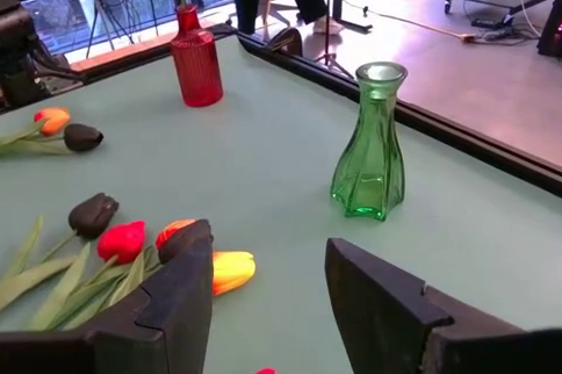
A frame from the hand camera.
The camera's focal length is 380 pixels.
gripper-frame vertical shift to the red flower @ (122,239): 9.8 cm down
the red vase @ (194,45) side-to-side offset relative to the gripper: 7.3 cm left
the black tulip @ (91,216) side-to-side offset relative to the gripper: 15.0 cm left
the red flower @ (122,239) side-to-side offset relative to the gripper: 11.3 cm left
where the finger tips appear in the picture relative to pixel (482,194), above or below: below
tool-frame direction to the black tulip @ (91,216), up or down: down
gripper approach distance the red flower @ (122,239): 19.0 cm
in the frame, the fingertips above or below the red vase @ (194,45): below
